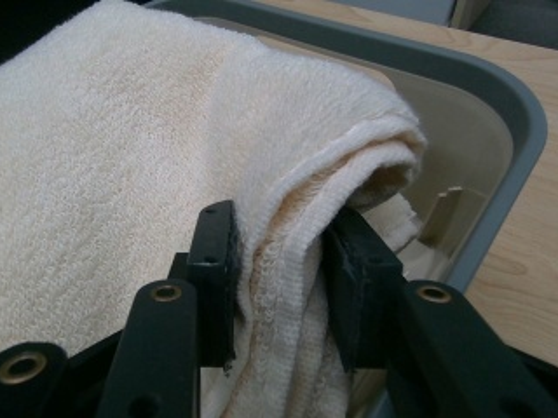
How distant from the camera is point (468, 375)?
53mm

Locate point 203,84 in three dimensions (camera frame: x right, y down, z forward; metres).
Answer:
(-0.019, -0.032, 0.095)

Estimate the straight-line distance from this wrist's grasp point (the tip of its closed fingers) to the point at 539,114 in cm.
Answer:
8.9

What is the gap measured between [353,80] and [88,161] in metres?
0.068

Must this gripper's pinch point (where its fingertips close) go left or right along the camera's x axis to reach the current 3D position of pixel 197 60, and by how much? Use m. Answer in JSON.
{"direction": "left", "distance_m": 0.019}

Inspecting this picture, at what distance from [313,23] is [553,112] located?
0.574 feet

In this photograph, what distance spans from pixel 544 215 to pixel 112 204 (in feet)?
0.690

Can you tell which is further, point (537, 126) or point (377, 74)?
point (377, 74)

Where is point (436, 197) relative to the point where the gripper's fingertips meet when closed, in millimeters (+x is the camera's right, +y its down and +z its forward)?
(72, -11, 63)

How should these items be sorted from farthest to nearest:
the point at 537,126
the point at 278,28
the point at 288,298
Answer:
1. the point at 278,28
2. the point at 537,126
3. the point at 288,298

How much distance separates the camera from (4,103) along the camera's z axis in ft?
0.337

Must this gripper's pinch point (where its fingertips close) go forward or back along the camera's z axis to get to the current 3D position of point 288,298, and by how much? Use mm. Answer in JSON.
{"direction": "back", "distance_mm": 42}

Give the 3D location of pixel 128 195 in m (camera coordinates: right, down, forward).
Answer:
(-0.039, -0.003, 0.094)

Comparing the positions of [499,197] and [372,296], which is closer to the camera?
[372,296]

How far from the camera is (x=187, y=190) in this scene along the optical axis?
93 mm

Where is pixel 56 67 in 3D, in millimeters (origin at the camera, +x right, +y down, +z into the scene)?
(-65, -41, 104)

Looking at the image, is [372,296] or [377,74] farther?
[377,74]

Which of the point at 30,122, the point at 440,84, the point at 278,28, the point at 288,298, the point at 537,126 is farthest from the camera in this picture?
the point at 278,28

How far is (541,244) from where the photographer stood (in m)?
0.196

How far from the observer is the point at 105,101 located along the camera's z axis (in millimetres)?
98

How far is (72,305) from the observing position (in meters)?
0.083

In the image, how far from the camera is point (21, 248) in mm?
85

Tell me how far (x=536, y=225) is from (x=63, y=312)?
0.708 ft

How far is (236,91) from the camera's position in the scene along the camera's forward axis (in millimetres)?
90

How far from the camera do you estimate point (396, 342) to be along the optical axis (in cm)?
7.2

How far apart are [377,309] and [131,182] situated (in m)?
0.065

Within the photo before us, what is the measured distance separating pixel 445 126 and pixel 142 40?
120 millimetres
